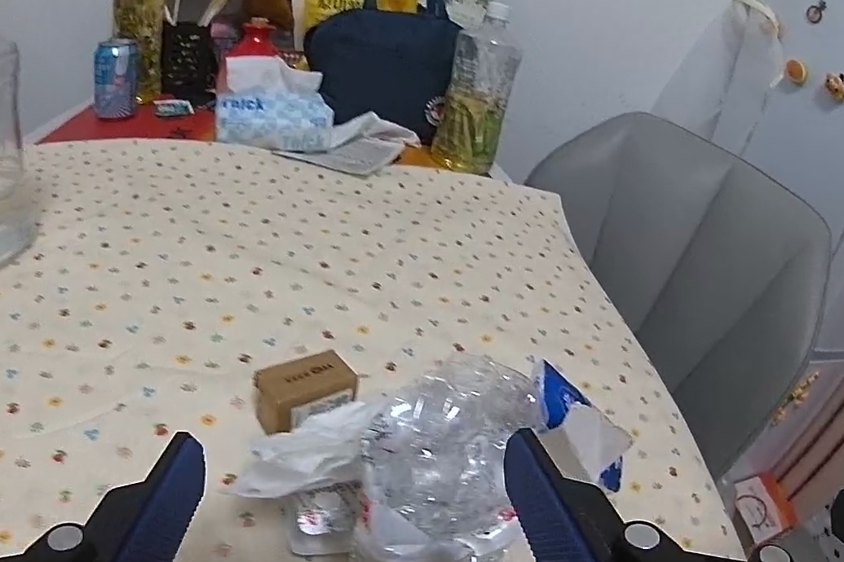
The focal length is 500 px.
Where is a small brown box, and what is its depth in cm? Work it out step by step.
Pixel: (303, 388)
Edge pixels: (256, 405), (356, 375)
Size in pixels = sqrt((356 - 256)**2 + (405 - 375)**2) = 104 px
Physical size ~ 5.2 cm
Distance = focal length * physical size / size in pixels = 500 * 5.2 / 104 = 25.0 cm
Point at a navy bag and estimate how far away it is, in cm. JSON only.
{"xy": [385, 63], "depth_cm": 62.4}
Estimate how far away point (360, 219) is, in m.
0.464
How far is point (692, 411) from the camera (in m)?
0.527
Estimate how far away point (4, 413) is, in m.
0.223
